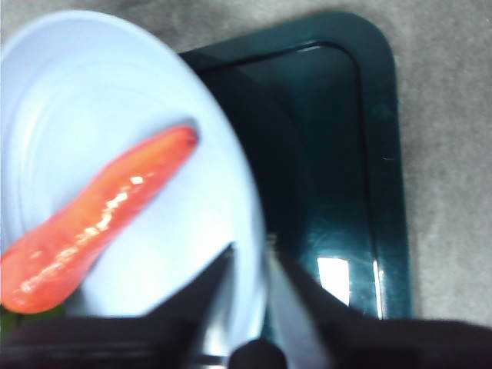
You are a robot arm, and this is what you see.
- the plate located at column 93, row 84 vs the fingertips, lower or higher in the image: Higher.
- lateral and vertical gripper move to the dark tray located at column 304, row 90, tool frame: Right: 0.9 inches and up: 2.2 inches.
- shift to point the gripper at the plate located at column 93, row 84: Left: 3.4 inches and up: 2.1 inches.
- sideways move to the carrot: Left: 4.1 inches.
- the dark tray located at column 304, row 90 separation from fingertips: 3.0 inches.
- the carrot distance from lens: 6.9 inches.
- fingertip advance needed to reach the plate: 3.5 inches.
